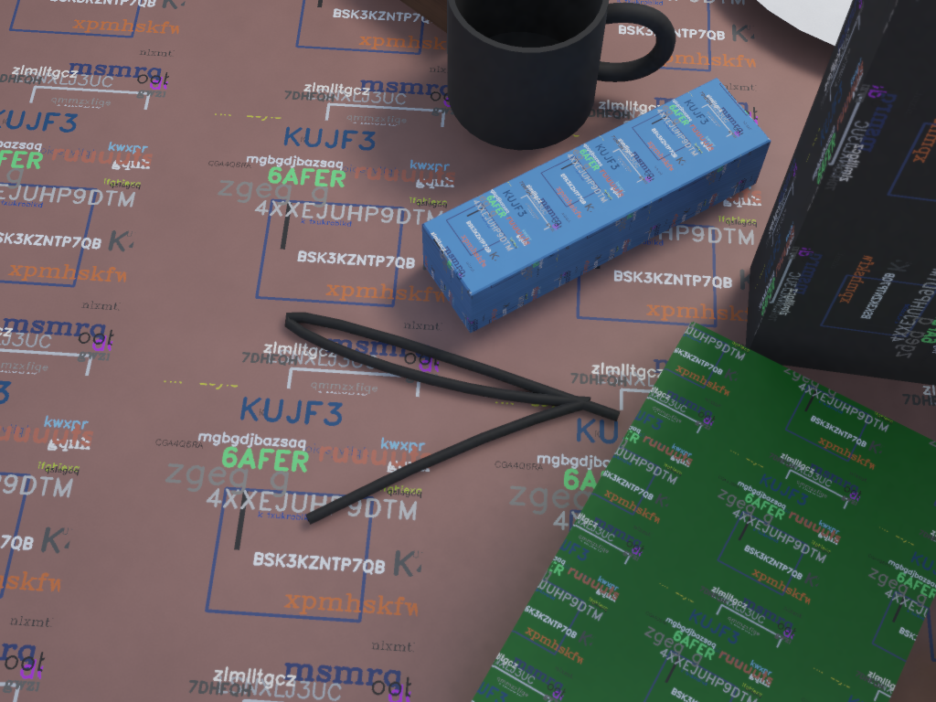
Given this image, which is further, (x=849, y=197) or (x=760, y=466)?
(x=760, y=466)

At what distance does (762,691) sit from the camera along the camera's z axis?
539mm

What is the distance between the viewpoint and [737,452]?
0.59m

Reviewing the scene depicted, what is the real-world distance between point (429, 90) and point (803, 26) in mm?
203

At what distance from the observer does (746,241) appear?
67.3 cm

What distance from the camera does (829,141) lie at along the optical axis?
502 millimetres

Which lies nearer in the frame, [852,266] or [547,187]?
[852,266]

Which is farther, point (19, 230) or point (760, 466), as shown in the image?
point (19, 230)

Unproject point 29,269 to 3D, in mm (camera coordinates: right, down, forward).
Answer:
(-217, -41, 662)

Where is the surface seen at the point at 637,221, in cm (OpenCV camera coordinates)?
(8.2, -6.3, 64.7)

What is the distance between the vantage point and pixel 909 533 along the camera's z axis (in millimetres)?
570

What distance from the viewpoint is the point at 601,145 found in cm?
65.3

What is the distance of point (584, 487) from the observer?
2.006ft

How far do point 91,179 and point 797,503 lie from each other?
386 mm

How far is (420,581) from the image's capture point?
590 millimetres

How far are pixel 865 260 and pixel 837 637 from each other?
0.511ft

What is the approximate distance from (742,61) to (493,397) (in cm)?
24.6
